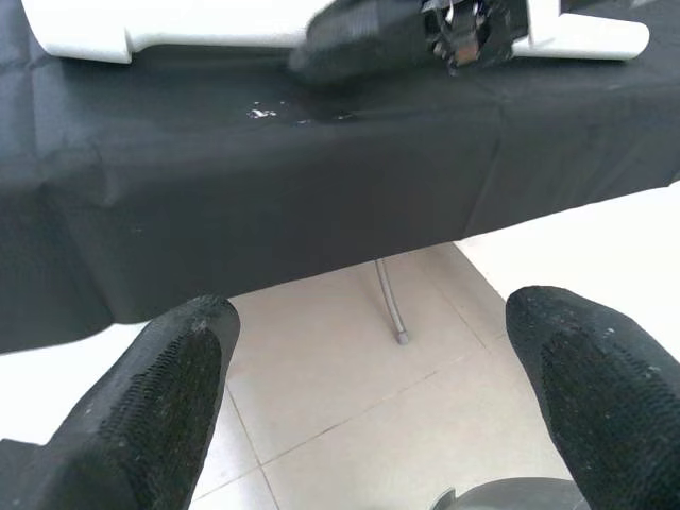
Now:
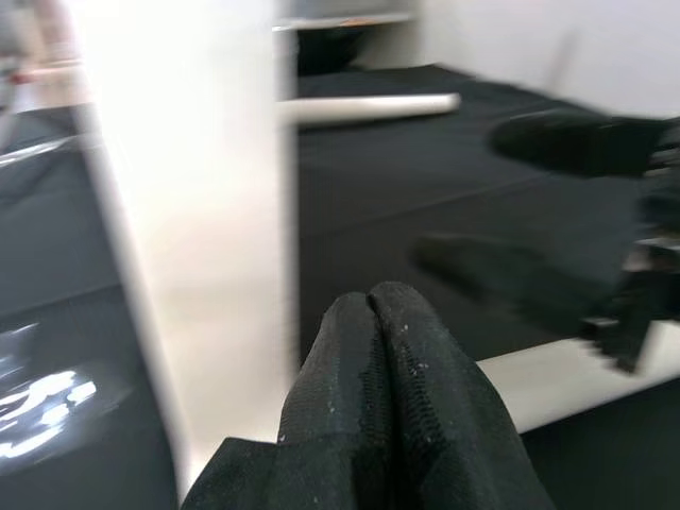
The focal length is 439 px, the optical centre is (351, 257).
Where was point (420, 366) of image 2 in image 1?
on the gripper
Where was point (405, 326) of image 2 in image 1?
on the gripper
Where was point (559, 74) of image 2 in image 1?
out of view
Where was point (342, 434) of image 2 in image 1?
on the gripper
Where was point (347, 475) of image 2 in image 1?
on the gripper
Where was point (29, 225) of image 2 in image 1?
out of view
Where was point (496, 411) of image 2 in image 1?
on the gripper
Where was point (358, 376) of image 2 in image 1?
on the gripper
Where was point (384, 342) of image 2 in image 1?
on the gripper
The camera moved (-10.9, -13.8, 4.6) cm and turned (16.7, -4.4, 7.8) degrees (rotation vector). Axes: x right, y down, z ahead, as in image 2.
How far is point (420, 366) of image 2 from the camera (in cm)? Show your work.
Match in image 1: it moves with the camera, so can't triangulate
Depth by eye ≈ 6.9 cm
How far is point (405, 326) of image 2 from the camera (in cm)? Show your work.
Match in image 1: it moves with the camera, so can't triangulate
Depth by eye ≈ 7.8 cm
